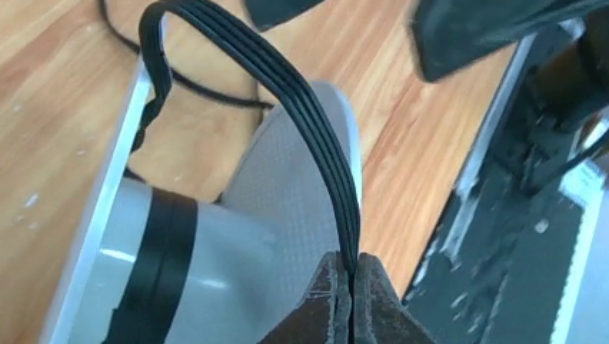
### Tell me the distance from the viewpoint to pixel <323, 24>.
46.9 centimeters

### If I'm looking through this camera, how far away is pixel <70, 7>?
38.6 centimeters

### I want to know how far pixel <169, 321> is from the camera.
20.8 centimeters

